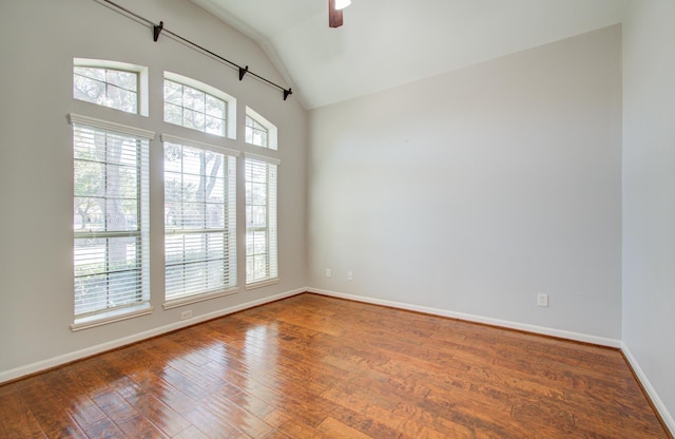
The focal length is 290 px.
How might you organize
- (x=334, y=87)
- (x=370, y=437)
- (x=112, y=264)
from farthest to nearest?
(x=334, y=87) > (x=112, y=264) > (x=370, y=437)

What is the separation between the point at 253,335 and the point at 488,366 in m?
2.24

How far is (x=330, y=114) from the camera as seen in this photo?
4.64 metres

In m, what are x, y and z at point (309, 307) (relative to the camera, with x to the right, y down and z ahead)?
(-0.39, 1.22, 4.07)

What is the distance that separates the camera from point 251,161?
4.05 meters

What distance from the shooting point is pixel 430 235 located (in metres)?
3.72

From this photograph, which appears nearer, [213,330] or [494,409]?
[494,409]

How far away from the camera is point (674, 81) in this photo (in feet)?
5.65

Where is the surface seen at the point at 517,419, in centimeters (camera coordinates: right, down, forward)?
(109, 121, 179)

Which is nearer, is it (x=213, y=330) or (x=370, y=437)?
(x=370, y=437)

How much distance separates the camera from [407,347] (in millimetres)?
2807

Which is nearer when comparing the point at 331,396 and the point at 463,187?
the point at 331,396

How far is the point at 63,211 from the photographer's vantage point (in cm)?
245

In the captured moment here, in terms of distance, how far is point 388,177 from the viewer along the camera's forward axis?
407 cm

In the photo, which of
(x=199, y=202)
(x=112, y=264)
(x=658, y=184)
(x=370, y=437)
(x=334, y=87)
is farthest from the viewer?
(x=334, y=87)

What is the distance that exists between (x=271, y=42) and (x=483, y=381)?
4520 millimetres

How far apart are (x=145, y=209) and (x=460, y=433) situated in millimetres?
3219

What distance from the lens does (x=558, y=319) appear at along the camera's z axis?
9.82 ft

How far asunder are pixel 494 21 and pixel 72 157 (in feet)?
13.6

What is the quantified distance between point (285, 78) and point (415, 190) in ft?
8.50

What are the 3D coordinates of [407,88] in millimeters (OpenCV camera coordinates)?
(930, -1741, 3910)

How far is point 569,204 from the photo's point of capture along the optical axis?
115 inches

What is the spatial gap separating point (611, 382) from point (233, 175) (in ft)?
13.5
